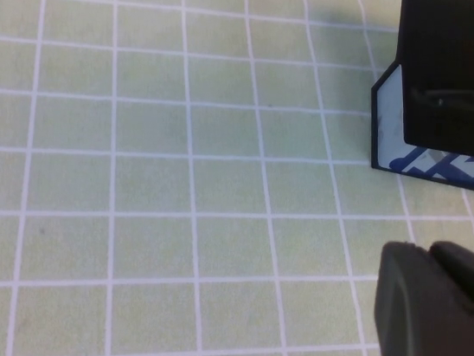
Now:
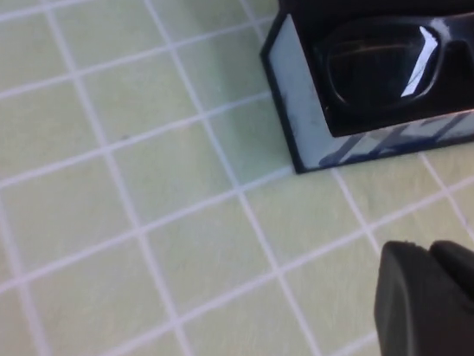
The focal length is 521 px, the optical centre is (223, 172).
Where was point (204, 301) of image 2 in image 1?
[288, 214]
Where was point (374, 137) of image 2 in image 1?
[431, 155]
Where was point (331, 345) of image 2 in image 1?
[360, 272]
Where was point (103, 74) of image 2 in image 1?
[268, 65]
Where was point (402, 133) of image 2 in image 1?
[452, 163]
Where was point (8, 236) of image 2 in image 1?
[187, 131]
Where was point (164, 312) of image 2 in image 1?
[263, 209]
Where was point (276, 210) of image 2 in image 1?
[351, 182]
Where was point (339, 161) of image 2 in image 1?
[403, 169]
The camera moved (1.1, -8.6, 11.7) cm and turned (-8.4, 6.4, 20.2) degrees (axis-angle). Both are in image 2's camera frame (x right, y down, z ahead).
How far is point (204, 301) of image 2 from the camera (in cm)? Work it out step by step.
Same point in image 1: (288, 214)
Lens distortion: small
With the camera's turn undone = (288, 214) rotated by (8.4, -6.4, -20.2) degrees = (228, 124)
Parallax in y = 124 - 301 = -177 px
Pixels from centre = 124 - 172 = -48 px
Depth = (focal length * move down - pixels from centre * move ahead) / parallax = (521 * (-8.6) - (-48) * 11.7) / (-177) = (-4480.6 - (-561.6)) / (-177) = -3919 / (-177) = 22.1 cm
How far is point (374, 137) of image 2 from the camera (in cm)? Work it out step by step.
Same point in image 1: (431, 155)
Lens distortion: small
With the camera's turn undone = (431, 155) rotated by (8.4, -6.4, -20.2) degrees = (340, 21)
Parallax in y = 21 - 137 = -116 px
Pixels from centre = 21 - 172 = -151 px
Depth = (focal length * move down - pixels from centre * move ahead) / parallax = (521 * (-8.6) - (-151) * 11.7) / (-116) = (-4480.6 - (-1766.7)) / (-116) = -2713.9 / (-116) = 23.4 cm
